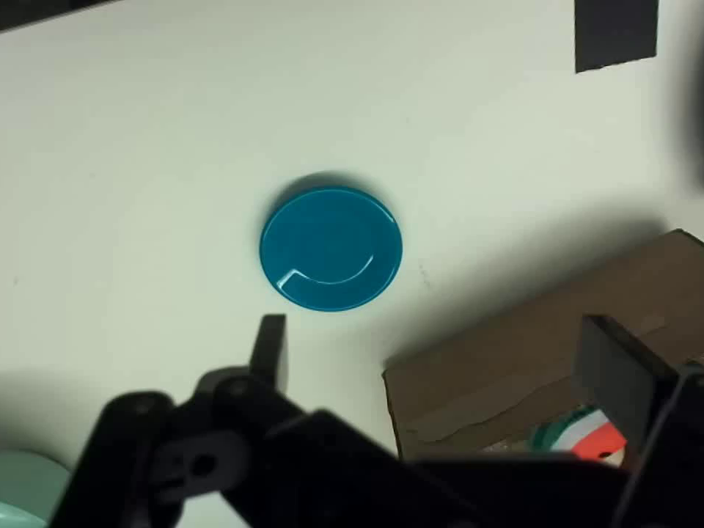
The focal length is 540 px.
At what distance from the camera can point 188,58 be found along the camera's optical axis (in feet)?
1.071

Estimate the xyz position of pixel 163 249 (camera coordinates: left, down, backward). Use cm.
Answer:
(13.5, -1.0, -37.8)

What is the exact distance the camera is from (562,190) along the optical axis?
38.4 cm

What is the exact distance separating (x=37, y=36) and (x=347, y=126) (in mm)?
195

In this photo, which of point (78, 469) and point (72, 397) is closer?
point (78, 469)

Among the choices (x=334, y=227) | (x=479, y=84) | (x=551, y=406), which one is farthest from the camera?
(x=334, y=227)

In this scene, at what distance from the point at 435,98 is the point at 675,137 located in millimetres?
167

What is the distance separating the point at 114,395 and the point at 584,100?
1.349ft

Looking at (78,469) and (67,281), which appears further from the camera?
(67,281)

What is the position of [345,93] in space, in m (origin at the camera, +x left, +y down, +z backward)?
(0.004, -0.109, -0.344)

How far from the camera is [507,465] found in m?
0.096

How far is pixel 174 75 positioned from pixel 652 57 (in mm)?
300

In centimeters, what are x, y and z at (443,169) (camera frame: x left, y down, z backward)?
(-6.2, -6.5, -37.0)

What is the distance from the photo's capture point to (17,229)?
0.364 meters

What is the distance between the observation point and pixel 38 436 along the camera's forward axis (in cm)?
44.1

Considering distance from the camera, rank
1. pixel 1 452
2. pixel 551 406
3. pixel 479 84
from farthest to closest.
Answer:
pixel 1 452 → pixel 479 84 → pixel 551 406

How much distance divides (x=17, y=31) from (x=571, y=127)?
351 millimetres

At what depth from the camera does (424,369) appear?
1.330 ft

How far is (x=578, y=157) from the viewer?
37.5cm

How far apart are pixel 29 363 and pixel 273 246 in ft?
0.717

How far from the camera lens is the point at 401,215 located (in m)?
0.383

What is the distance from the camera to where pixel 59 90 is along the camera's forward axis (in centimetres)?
32.8

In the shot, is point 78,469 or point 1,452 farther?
point 1,452
